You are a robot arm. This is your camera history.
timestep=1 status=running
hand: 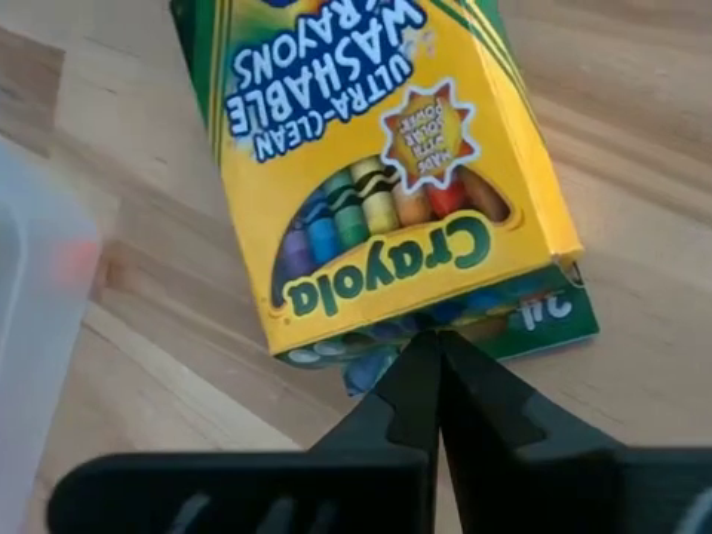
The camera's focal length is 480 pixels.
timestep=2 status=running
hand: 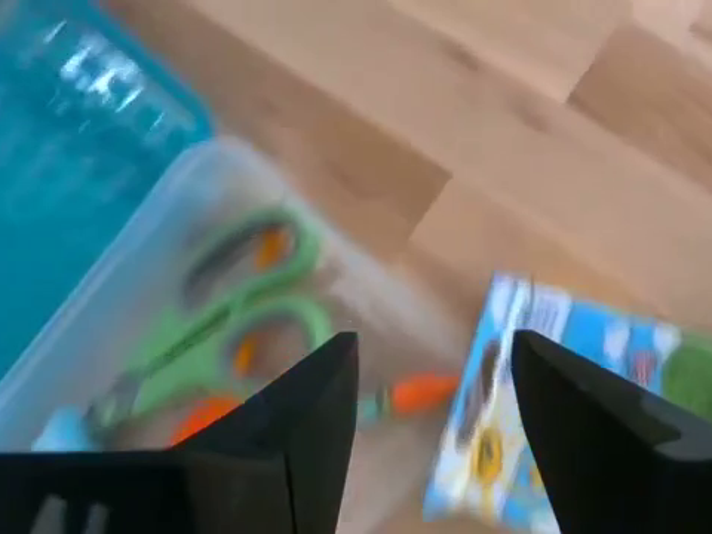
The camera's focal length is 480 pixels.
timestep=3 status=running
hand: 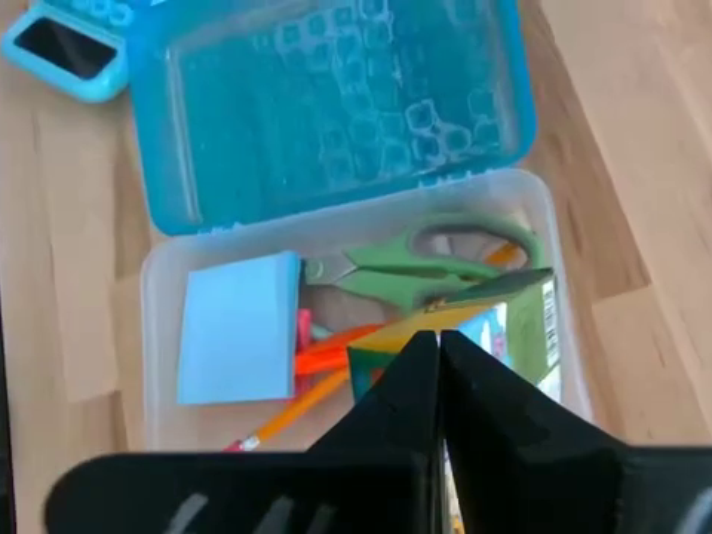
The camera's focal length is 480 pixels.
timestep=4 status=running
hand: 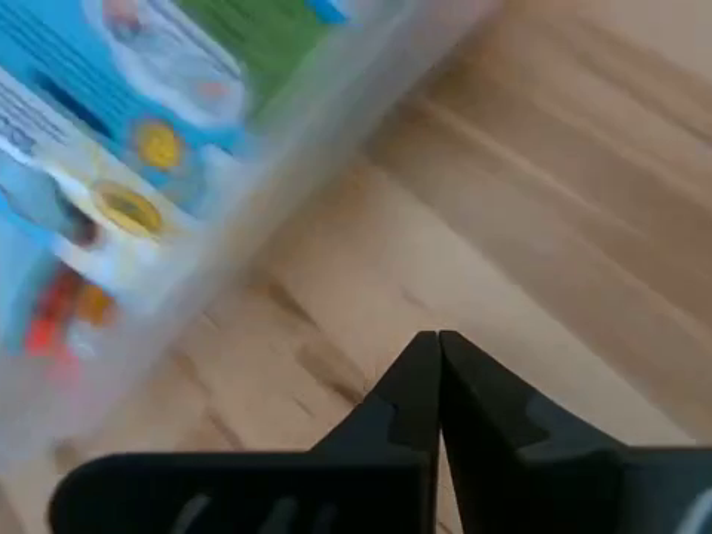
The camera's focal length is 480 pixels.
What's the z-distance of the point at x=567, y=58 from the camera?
about 98 millimetres
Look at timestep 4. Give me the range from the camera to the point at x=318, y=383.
about 134 millimetres
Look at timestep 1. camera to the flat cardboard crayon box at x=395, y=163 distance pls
about 96 millimetres
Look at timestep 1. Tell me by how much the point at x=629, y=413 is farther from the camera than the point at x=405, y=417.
about 37 millimetres
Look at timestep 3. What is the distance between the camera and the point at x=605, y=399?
about 208 millimetres
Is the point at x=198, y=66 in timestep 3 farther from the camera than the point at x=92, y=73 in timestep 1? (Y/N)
Y
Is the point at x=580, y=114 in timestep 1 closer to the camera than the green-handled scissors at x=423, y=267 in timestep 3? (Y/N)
Y
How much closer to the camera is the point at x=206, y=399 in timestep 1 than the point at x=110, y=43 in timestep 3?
158 millimetres
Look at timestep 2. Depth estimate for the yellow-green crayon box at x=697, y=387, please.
about 149 millimetres
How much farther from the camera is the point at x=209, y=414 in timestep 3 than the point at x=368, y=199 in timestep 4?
154 millimetres
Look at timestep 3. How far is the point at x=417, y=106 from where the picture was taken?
about 261 millimetres
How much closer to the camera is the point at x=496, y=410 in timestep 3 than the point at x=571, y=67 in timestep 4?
31 millimetres
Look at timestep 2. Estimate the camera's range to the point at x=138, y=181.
about 219 millimetres
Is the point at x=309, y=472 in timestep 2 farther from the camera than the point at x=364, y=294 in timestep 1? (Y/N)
N
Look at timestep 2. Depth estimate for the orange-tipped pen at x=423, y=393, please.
about 176 millimetres
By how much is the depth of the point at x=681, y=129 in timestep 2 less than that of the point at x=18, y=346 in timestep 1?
30 millimetres
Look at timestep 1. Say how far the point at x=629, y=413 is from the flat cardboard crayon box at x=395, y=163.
about 76 millimetres
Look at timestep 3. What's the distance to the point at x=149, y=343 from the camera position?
about 301 millimetres
